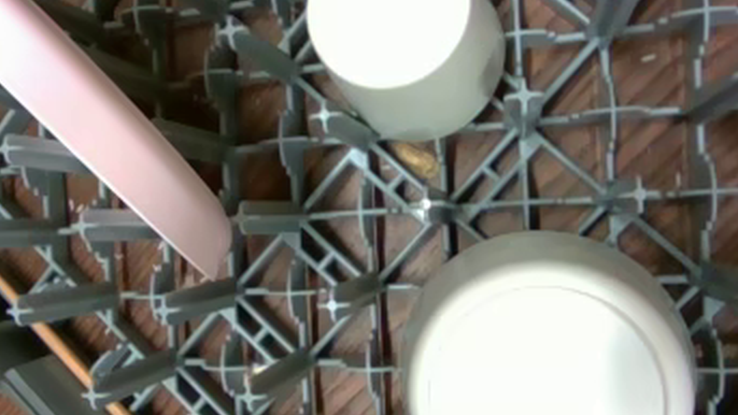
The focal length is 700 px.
Question: What is the depth value of pixel 366,93 in cm?
Answer: ~25.8 cm

Question: Pixel 50,158 and pixel 65,72: which of them is farther from the lens?
Answer: Pixel 50,158

Question: I want to know how far pixel 356,274 is from the camera. Answer in cm.
Answer: ~34.9 cm

Question: Depth estimate for pixel 427,106, please. Answer in cm.
Answer: ~27.8 cm

Question: Estimate the distance between the camera and pixel 612,138. Answer in cm.
Answer: ~32.7 cm

Question: Is the gap between the camera and pixel 199,155 smaller than 20 cm? True or false?
Answer: False

Question: Pixel 65,72 and pixel 199,155: distance in cm?
Answer: ~14.7 cm

